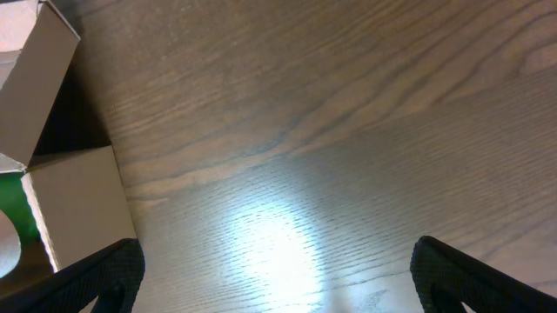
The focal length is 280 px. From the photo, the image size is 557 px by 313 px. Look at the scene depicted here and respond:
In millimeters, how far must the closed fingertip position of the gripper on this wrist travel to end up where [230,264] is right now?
248

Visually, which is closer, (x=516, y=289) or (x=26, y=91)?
(x=516, y=289)

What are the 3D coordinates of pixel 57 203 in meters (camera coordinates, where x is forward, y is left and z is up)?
(0.218, 0.170, -0.038)

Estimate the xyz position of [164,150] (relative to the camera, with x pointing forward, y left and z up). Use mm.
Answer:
(294, 117, 5)

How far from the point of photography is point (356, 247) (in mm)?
305

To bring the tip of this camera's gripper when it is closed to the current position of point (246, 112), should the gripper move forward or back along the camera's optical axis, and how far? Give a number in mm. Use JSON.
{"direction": "forward", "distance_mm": 185}

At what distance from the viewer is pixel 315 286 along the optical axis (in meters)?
0.32

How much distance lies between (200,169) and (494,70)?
0.974 ft

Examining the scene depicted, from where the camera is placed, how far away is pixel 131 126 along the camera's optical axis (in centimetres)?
29.1

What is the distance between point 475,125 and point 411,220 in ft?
0.37

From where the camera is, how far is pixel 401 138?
27.5 centimetres

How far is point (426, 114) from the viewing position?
0.27m

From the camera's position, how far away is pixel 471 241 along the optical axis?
29.4 cm

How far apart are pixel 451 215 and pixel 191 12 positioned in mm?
326

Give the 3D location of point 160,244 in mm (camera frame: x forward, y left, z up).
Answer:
(320, 132, -102)

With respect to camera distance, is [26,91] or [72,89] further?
[72,89]

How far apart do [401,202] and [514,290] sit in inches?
9.55

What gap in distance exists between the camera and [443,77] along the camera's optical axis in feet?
0.85

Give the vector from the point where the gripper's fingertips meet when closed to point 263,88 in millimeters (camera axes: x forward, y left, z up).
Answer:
(178, 12, 100)

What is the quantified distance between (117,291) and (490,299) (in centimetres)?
9.7

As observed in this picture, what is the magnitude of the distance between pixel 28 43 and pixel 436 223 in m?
0.40

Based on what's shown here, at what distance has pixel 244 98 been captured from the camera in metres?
0.28

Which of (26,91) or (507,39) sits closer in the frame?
(26,91)

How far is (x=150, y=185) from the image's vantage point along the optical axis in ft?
1.00

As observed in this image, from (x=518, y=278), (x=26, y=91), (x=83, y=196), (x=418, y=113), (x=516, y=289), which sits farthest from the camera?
(x=518, y=278)

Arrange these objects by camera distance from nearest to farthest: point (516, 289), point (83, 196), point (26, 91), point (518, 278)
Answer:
point (516, 289), point (26, 91), point (83, 196), point (518, 278)

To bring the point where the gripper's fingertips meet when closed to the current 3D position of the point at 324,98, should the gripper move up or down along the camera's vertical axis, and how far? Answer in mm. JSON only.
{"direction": "up", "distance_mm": 89}
